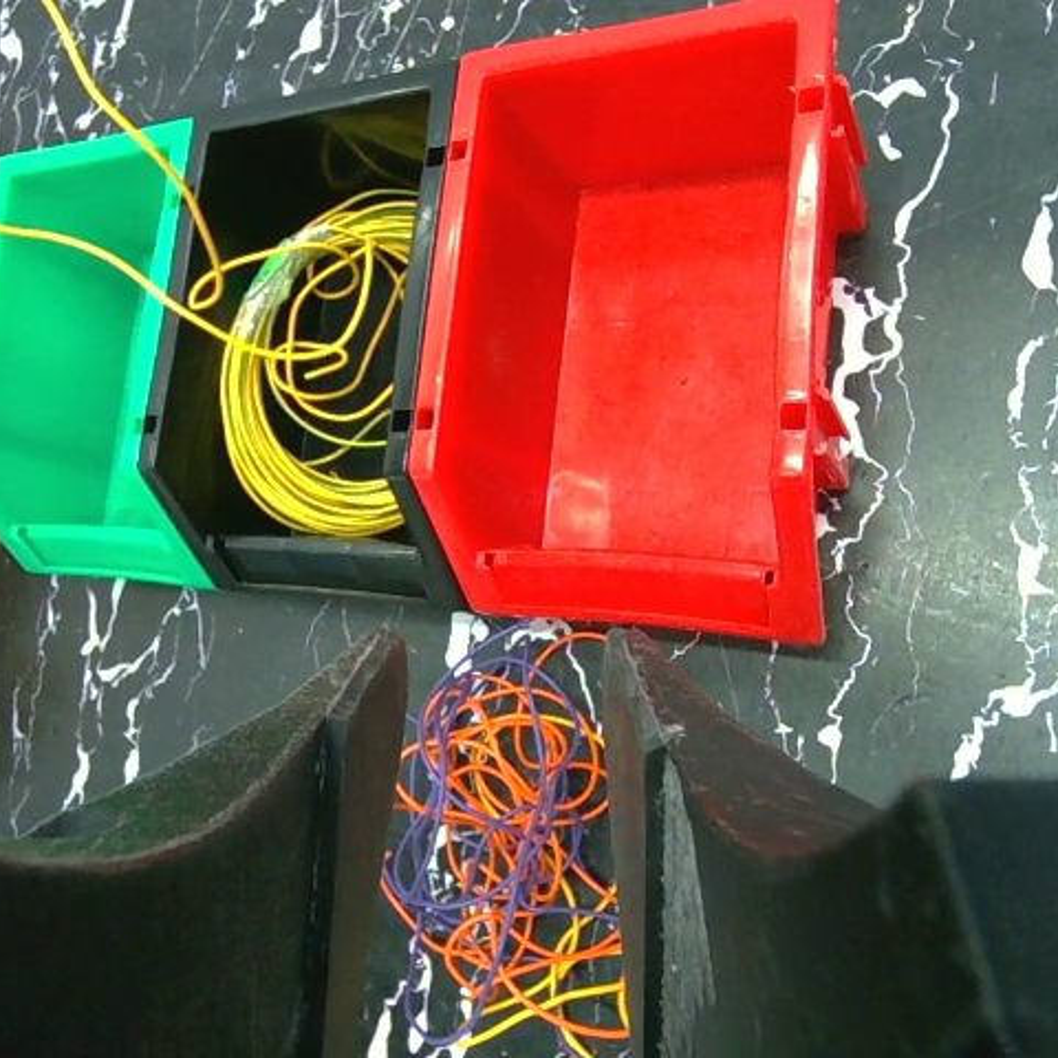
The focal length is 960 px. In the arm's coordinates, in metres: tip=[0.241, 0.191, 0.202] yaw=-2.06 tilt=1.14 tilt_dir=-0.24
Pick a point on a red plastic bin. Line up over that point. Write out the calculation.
Red plastic bin: at (627, 430)
Where the gripper would land: (787, 696)
Error right in the picture ≈ -0.051 m
Error up in the picture ≈ 0.096 m
Picture right, in the arm's axes = (cos(yaw), sin(yaw)) = (cos(-2.06), sin(-2.06)) = (-0.470, -0.883)
Picture up, in the arm's axes = (-sin(yaw), cos(yaw)) = (0.883, -0.470)
Move = error right × picture right + error up × picture up = -0.051 × (-0.470, -0.883) + 0.096 × (0.883, -0.470) = (0.109, 0.000) m
New position = tip + move = (0.241, 0.191) + (0.109, 0.000) = (0.350, 0.191) m
Distance to move = √(0.109² + 0.000²) = 0.109 m
Lined up before moving (within 0.02 m)? 0.109 ≥ 0.02, so no
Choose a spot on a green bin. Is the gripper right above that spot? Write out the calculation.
Green bin: at (49, 402)
Where the gripper would land: (787, 696)
Error right in the picture ≈ -0.313 m
Error up in the picture ≈ 0.137 m
Picture right, in the arm's axes = (cos(yaw), sin(yaw)) = (cos(-2.06), sin(-2.06)) = (-0.470, -0.883)
Picture up, in the arm's axes = (-sin(yaw), cos(yaw)) = (0.883, -0.470)
Move = error right × picture right + error up × picture up = -0.313 × (-0.470, -0.883) + 0.137 × (0.883, -0.470) = (0.268, 0.212) m
New position = tip + move = (0.241, 0.191) + (0.268, 0.212) = (0.509, 0.403) m
Distance to move = √(0.268² + 0.212²) = 0.342 m
Lined up (within 0.02 m)? 0.342 ≥ 0.02, so no
